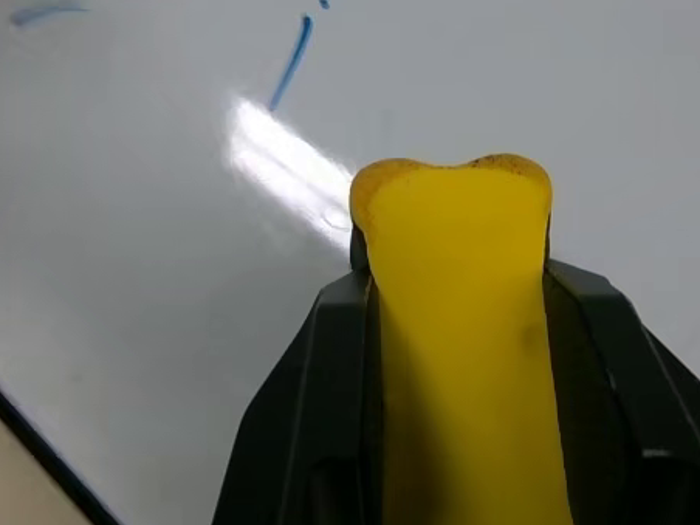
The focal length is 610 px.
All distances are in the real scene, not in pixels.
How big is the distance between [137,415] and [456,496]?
0.306ft

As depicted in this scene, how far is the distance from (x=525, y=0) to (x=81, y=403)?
0.15 metres

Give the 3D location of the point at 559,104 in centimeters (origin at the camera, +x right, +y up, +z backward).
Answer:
(5.4, 4.1, -15.2)

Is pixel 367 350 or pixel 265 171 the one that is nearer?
pixel 367 350

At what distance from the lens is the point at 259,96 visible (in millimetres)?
167

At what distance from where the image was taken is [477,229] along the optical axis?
96 mm

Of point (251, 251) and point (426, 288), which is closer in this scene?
point (426, 288)

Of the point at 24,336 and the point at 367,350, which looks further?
the point at 24,336

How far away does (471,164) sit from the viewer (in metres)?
0.10

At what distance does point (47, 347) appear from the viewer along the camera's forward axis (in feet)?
0.53

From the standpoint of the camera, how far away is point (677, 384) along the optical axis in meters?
0.07

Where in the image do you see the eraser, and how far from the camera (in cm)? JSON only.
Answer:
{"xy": [460, 324], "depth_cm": 9.1}

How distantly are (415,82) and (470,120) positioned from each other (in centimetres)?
1.8

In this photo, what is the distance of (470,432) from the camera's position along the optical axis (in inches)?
3.44

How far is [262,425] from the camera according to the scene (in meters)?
0.07

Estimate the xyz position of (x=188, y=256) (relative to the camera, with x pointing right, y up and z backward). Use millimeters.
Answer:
(-41, 2, -159)

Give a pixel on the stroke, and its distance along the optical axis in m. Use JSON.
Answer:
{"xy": [291, 64], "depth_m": 0.167}

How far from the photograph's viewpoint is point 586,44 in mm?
155
